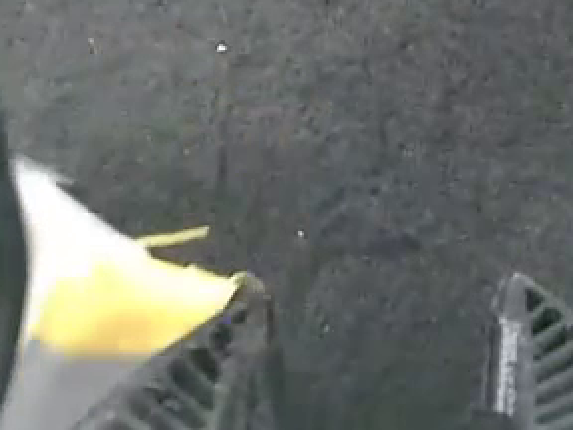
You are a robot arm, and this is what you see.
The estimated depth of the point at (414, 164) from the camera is 0.18 meters.
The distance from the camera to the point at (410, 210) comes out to 0.18 meters.
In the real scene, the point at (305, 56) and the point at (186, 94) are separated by 0.03 meters, point to point.
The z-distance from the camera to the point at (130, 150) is 0.19 meters.
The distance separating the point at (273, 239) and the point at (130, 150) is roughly 0.04 meters.
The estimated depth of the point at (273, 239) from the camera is 0.18 meters.
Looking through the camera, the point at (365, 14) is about 0.19 meters away.
